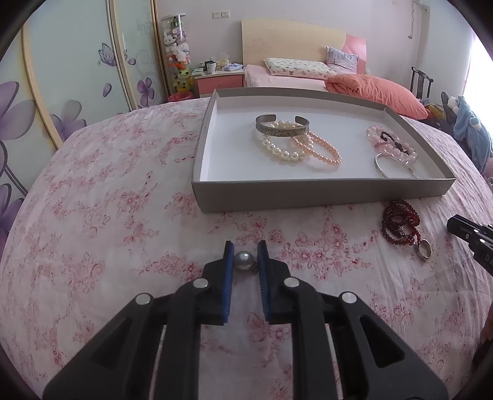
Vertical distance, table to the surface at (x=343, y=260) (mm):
0
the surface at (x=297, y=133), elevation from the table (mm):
16
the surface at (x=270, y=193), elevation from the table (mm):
24
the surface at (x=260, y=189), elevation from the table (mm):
29
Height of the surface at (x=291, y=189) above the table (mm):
27
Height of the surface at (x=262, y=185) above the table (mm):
33
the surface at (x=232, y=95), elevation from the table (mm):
25
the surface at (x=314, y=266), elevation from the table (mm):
0
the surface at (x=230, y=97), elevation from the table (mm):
22
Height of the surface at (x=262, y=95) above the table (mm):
23
